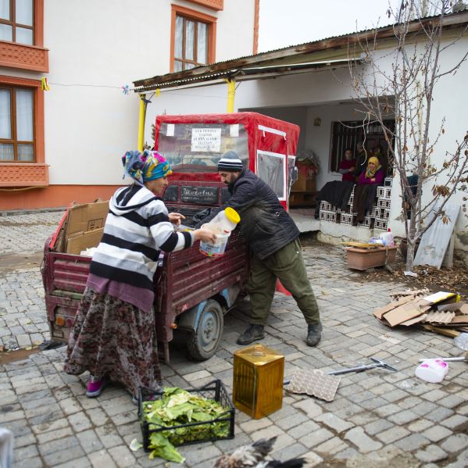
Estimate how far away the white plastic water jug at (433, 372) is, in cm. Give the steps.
Edges: (414, 371), (448, 371)
Real span ≈ 29.4 cm
Span in pixels = 448 - 414 = 34 px
Focal length ≈ 480 px
Depth = focal length · real span / span in pixels = 480 · 29.4 / 34 = 415.1 cm
